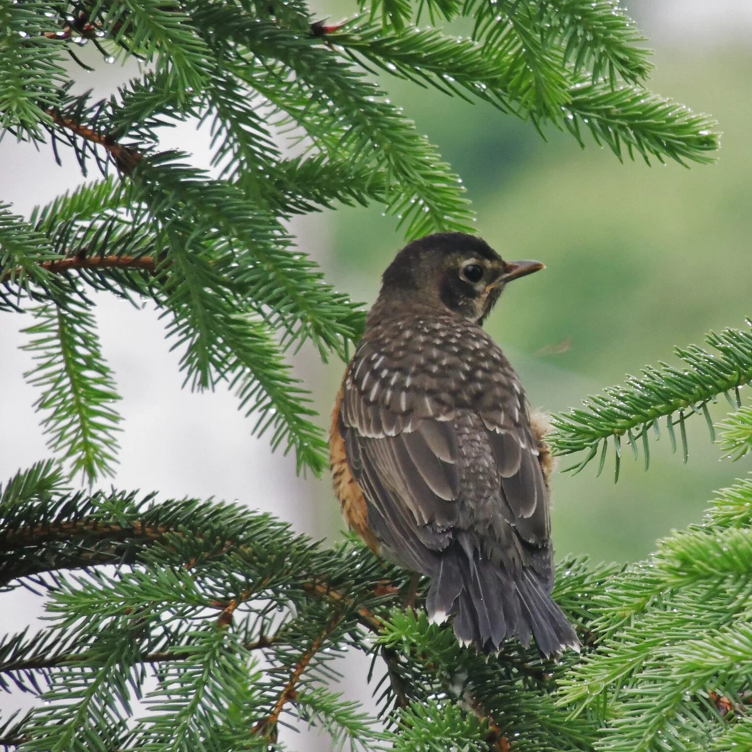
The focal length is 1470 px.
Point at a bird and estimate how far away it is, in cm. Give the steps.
Pixel: (450, 449)
Edge pixels: (408, 245), (492, 651)
Apparent size = sqrt((492 - 408)^2 + (651 - 245)^2) = 415 px
Physical size: about 16.5 cm
Depth = focal length * physical size / apparent size = 1470 * 16.5 / 415 = 58.4 cm
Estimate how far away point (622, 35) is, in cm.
45.5
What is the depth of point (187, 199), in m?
0.470
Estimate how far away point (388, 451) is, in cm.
58.8
